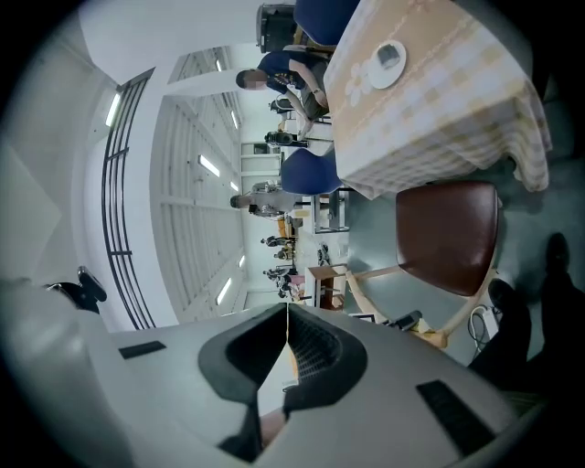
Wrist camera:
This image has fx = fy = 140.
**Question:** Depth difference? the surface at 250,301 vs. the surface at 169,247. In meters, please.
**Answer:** 3.69 meters.

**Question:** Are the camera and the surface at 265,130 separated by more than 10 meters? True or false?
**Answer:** False.

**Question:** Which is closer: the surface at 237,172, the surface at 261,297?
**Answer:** The surface at 237,172.

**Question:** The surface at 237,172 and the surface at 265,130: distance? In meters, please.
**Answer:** 2.06 meters.

